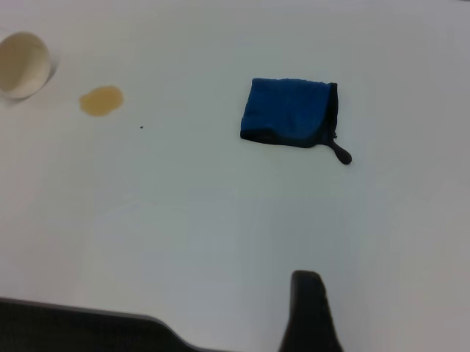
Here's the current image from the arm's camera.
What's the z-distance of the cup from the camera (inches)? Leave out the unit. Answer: 25.0
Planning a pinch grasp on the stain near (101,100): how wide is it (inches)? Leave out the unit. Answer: 2.3
